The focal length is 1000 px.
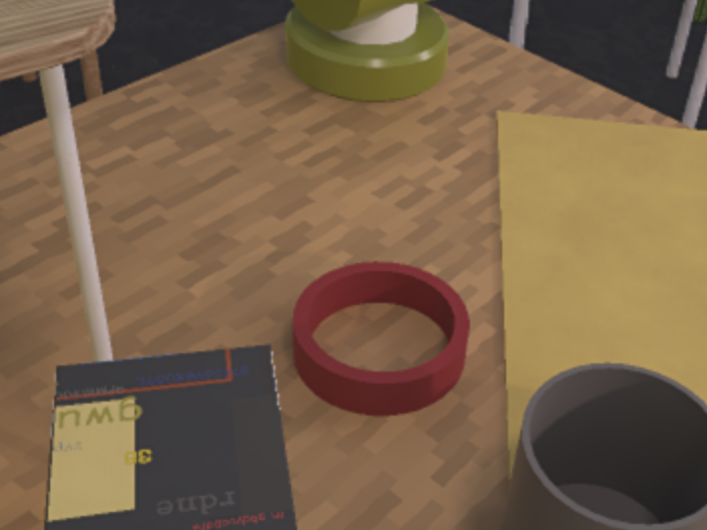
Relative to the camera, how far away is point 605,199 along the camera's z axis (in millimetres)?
648

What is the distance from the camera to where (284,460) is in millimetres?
260

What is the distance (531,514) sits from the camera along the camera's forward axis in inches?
15.17

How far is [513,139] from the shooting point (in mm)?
698

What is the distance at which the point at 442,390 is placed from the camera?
20.15 inches

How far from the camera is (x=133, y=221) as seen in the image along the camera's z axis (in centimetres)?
61.8

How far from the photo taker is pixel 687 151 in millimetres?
696

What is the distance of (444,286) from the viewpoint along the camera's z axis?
0.546 m

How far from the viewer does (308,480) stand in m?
0.476
